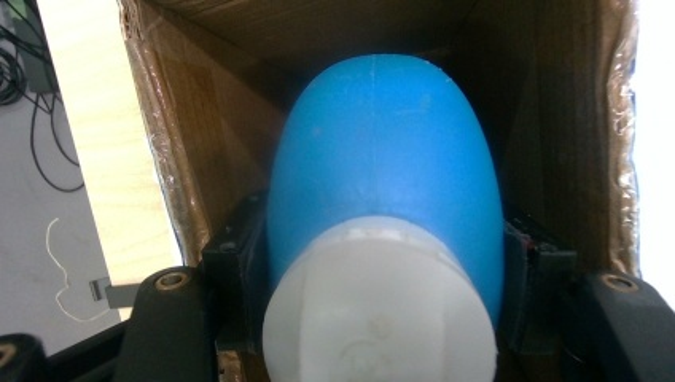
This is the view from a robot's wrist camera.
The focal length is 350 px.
Straight-line distance, the point at (546, 290) to the brown box walls seen at (183, 144): 9.0 cm.
The brown box walls seen at (183, 144) appears at a camera distance of 8.9 cm.
From the lens, the point at (89, 96) is about 28.9 cm away.
In camera coordinates, the point at (217, 255) has a depth of 6.8 cm.
